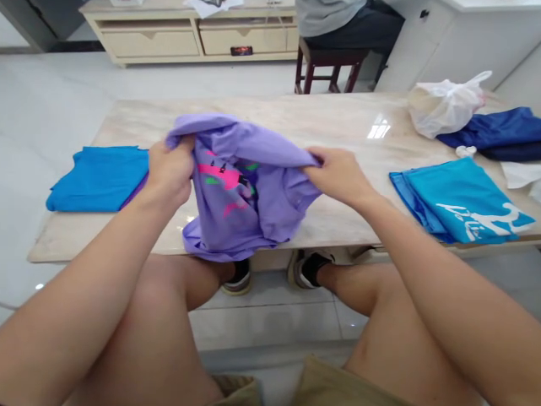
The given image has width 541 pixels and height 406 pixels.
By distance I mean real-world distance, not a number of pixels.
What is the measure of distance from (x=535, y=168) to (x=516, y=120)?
7.69 inches

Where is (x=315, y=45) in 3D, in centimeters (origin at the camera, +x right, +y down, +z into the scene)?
(19.6, -90.7, 107.5)

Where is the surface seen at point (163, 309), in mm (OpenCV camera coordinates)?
(-124, 164, 320)

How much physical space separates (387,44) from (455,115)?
0.783 meters

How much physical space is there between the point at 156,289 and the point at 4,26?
9.960 ft

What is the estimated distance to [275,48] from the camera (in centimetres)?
173.0

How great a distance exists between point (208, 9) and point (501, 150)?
6.037 feet

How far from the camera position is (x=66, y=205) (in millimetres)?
599

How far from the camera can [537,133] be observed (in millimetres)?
642

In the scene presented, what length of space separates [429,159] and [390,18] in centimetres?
91.5

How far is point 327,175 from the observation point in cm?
35.1

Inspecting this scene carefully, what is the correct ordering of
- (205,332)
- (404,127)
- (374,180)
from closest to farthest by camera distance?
(374,180)
(404,127)
(205,332)

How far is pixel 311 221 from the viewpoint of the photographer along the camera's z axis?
0.581 meters

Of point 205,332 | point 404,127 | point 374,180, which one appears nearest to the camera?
point 374,180

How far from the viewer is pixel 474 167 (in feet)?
1.982

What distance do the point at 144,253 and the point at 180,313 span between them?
0.123 meters

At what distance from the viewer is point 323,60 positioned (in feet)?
3.749

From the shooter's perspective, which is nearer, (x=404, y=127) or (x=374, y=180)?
(x=374, y=180)

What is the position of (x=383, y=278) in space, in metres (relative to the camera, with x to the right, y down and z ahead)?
(0.168, 0.148, 0.400)

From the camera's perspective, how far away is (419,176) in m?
0.619

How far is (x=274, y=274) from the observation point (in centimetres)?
138.0

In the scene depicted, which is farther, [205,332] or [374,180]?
[205,332]
